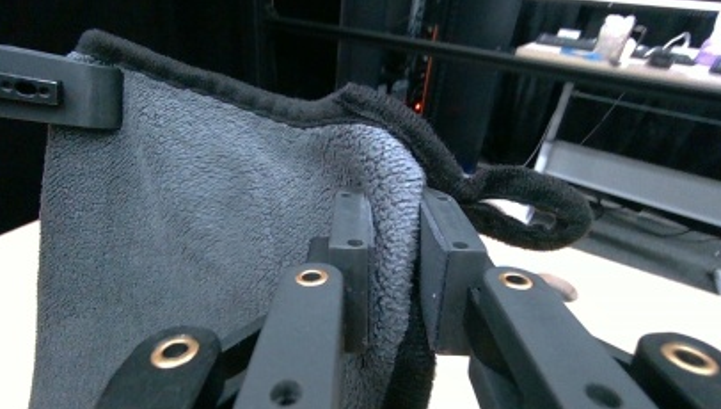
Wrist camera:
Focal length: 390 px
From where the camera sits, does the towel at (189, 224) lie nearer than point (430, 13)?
Yes.
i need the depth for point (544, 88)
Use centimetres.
179.3 centimetres.
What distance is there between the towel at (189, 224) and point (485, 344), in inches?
4.4 inches.
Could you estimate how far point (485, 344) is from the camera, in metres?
0.070 metres.
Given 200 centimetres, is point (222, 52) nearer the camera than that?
Yes.
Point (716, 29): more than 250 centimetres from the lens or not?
No.
